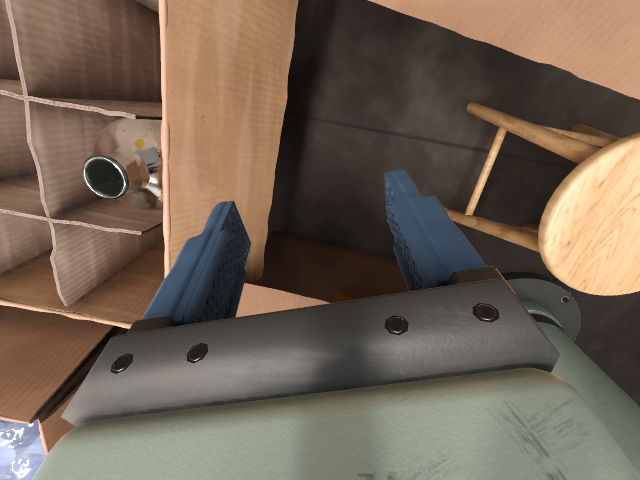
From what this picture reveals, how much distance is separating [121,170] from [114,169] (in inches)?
4.84

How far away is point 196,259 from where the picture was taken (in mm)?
110

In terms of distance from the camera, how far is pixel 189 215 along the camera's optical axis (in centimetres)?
34.1

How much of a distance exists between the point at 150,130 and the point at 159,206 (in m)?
0.091

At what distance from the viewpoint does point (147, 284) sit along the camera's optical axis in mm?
464

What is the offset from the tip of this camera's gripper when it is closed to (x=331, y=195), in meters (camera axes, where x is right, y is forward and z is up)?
(0.041, 0.800, 0.129)

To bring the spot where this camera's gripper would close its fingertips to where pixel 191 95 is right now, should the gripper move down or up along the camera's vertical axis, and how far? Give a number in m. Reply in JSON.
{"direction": "up", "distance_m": 0.127}

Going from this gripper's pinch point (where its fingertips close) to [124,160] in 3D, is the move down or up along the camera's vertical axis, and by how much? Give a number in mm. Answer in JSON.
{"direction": "up", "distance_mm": 70}

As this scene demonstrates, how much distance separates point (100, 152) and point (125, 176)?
2.60 inches

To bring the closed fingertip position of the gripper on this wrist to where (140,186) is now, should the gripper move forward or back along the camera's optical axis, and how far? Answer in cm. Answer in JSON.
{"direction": "forward", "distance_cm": 18.9}

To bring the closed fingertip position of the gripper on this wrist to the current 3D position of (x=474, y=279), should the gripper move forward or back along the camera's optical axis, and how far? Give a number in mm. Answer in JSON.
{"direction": "back", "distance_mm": 76}

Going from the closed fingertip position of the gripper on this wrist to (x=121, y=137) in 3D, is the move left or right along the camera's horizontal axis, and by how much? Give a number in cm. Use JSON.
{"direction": "left", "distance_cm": 22.0}

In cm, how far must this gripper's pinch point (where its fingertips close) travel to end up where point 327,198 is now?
81.3

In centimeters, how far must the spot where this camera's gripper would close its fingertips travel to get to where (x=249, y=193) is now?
29.3

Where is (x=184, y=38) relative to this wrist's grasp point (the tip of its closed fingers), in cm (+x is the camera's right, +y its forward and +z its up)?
(-11.8, 11.0, 16.5)

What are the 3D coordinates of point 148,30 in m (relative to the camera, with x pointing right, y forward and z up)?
(-0.249, 0.428, 0.305)

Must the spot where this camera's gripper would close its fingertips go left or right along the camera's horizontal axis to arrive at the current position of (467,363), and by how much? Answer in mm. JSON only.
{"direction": "right", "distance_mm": 30}

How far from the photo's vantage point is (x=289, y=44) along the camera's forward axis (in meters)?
0.387

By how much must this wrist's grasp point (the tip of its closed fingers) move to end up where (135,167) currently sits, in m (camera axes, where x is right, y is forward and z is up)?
(-0.201, 0.174, 0.065)

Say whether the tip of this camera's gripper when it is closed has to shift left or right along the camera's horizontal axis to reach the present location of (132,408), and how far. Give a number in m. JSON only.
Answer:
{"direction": "left", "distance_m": 0.032}
